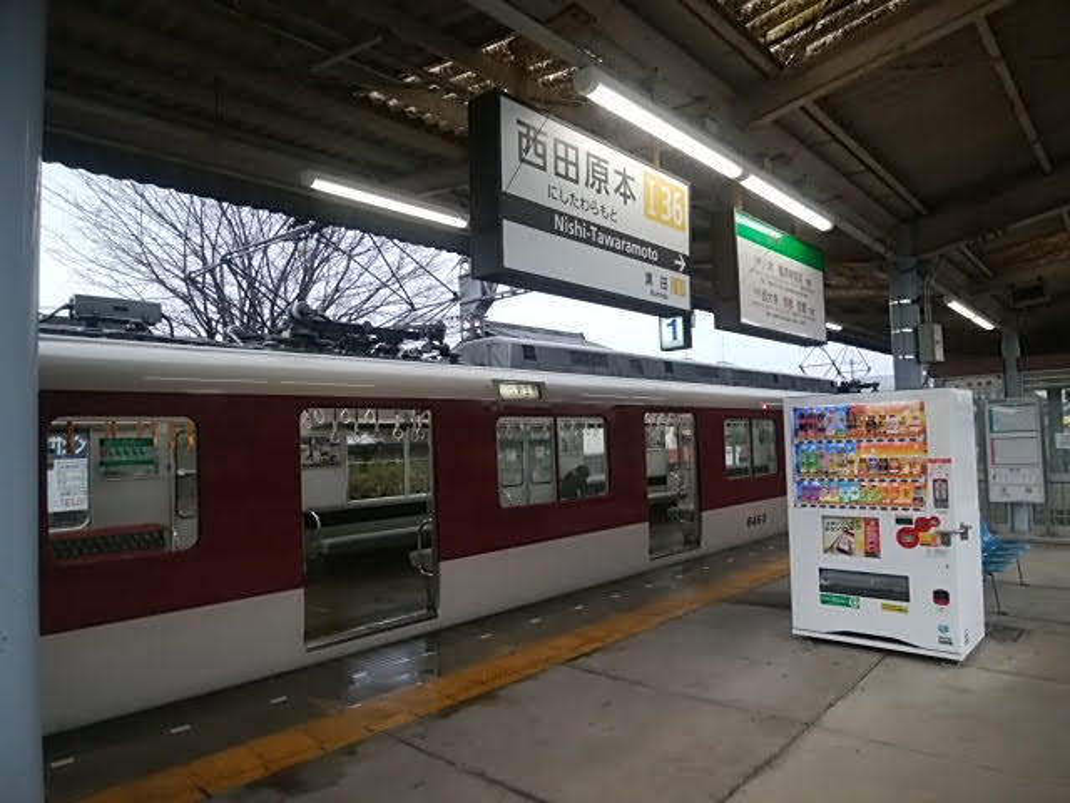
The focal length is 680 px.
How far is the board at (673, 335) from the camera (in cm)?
660.0
